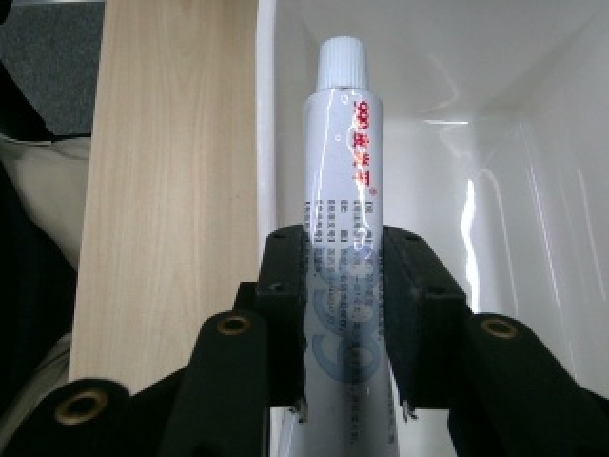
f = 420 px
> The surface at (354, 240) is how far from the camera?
The camera is 4 inches from the surface at (354, 240).
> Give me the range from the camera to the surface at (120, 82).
Depth: 12 inches.
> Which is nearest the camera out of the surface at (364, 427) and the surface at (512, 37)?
The surface at (364, 427) is nearer.
